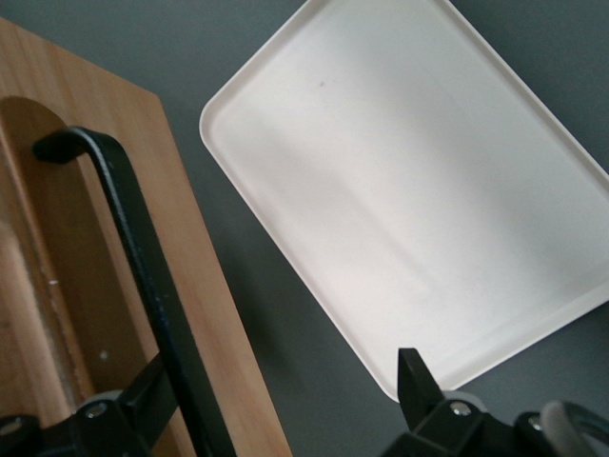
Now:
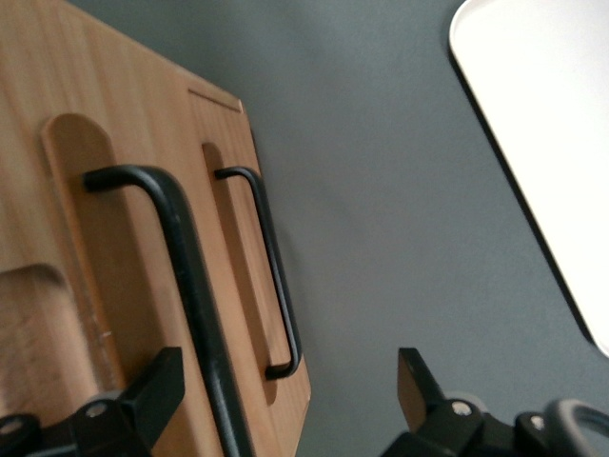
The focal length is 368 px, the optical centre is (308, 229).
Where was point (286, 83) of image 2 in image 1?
hidden
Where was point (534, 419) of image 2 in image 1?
on the gripper
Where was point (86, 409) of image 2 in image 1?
on the gripper
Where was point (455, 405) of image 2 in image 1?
on the gripper
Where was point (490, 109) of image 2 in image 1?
[248, 186]
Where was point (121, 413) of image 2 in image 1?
on the gripper
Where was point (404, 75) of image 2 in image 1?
hidden
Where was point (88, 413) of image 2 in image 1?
on the gripper
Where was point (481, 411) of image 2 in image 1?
on the gripper
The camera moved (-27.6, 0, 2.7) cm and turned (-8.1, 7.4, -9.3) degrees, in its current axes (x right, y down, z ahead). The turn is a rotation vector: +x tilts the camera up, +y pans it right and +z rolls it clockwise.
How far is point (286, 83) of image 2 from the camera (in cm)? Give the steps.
Match in image 1: hidden, so can't triangulate
Depth by eye ≈ 37.5 cm
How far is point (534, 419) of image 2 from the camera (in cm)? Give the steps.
Match in image 1: it moves with the camera, so can't triangulate
Depth by eye ≈ 9.0 cm
